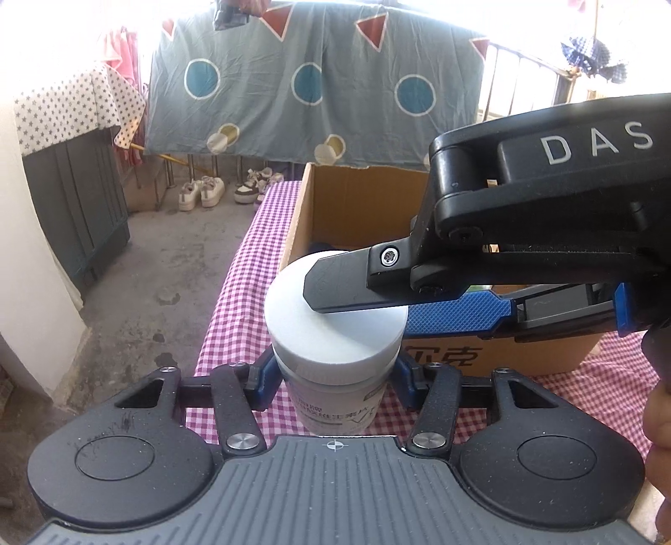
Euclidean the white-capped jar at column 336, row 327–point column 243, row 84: 153.4 cm.
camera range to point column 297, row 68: 121.1 cm.
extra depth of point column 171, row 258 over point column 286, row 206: 60.6 cm.
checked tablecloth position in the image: column 235, row 302
